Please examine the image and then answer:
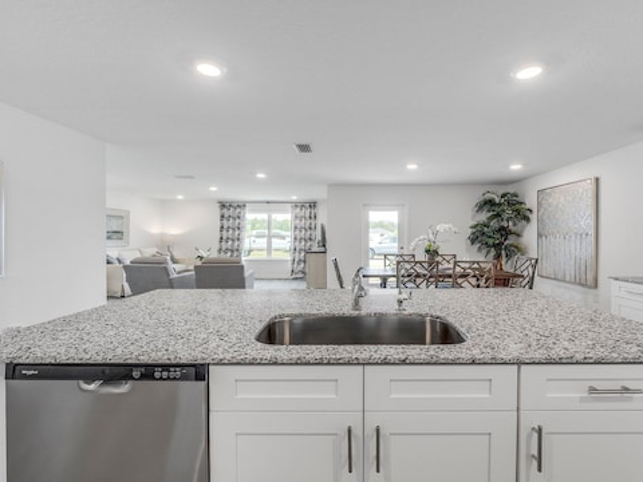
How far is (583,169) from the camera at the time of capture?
4.49 metres

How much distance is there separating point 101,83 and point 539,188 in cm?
580

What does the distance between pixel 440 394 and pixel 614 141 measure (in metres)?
3.95

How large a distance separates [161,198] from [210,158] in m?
5.89

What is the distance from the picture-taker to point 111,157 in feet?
16.0

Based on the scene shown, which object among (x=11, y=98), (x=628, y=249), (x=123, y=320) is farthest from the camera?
(x=628, y=249)

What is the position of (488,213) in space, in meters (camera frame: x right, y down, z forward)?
(3.12, -0.51, 6.57)

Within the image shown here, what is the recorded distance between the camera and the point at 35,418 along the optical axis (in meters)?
1.21

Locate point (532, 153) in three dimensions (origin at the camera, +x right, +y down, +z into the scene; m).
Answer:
(2.52, -1.04, 4.17)

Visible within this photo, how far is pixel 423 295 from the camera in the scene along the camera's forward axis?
86.2 inches

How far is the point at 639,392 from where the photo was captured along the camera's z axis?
1066mm

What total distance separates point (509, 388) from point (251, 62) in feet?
6.79

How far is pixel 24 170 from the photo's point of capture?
129 inches

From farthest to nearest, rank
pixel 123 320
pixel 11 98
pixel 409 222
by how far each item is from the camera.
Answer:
pixel 409 222, pixel 11 98, pixel 123 320

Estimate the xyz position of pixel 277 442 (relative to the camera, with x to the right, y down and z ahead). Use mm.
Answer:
(-131, 629, 1150)

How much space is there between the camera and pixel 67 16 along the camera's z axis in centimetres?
176

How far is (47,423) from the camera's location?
3.96 ft

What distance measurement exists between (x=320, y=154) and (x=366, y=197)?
273cm

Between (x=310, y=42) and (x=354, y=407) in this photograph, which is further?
(x=310, y=42)

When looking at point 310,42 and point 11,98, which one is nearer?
point 310,42

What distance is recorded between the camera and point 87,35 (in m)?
1.91

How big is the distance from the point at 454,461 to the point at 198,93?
262cm
